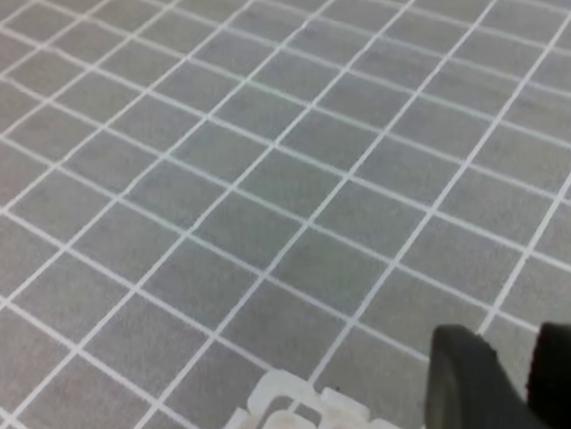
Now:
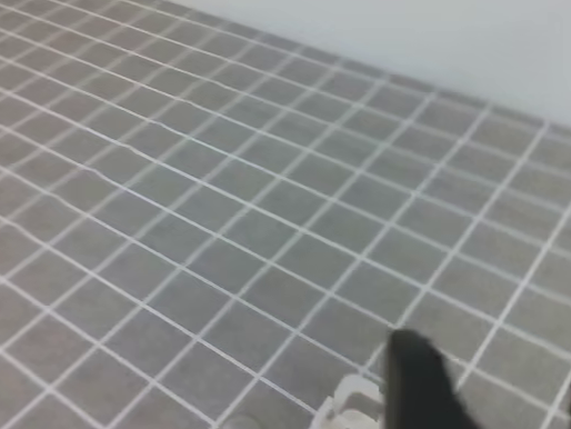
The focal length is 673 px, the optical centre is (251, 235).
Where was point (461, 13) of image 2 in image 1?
out of view
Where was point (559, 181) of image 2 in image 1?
out of view
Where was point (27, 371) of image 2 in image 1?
out of view
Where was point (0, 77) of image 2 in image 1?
out of view
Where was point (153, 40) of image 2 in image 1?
out of view
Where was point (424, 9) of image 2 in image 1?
out of view
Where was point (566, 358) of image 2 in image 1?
out of view
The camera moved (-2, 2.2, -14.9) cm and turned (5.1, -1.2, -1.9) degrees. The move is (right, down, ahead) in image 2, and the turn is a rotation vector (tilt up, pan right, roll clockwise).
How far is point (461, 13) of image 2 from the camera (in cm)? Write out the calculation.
Match in image 1: out of view, so can't triangulate
Estimated depth: about 59.4 cm
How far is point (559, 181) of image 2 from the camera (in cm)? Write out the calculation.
Match in image 1: out of view, so can't triangulate
Estimated depth: about 50.8 cm
